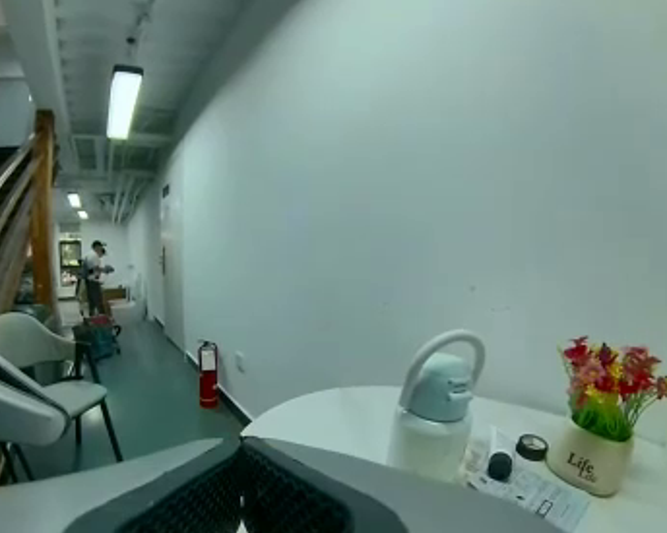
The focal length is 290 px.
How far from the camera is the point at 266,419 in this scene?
0.460 m

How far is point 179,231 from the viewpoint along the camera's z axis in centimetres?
255.9

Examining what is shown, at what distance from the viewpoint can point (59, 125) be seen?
75.92 inches

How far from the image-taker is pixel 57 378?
1.417 meters

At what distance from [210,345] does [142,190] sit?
3434 mm

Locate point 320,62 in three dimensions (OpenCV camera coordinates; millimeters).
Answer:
(-10, -764, 1027)

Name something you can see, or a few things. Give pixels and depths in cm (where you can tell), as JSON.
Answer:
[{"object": "jug", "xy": [441, 402], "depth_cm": 26.8}, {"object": "flower pot", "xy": [605, 433]}]

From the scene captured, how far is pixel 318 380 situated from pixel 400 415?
2.685 ft

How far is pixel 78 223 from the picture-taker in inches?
135.93

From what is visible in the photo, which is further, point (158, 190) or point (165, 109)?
point (158, 190)

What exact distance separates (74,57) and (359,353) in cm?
271.3

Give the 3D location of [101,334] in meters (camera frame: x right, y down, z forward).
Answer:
(-2.295, 0.657, 2.293)

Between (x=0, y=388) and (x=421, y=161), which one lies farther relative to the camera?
(x=421, y=161)

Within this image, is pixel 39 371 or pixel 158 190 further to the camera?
pixel 158 190

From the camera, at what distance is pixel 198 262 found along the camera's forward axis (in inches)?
84.03

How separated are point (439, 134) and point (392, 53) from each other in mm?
311

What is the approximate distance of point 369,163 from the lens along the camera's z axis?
896 millimetres

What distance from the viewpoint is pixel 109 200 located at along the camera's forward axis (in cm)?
372.9
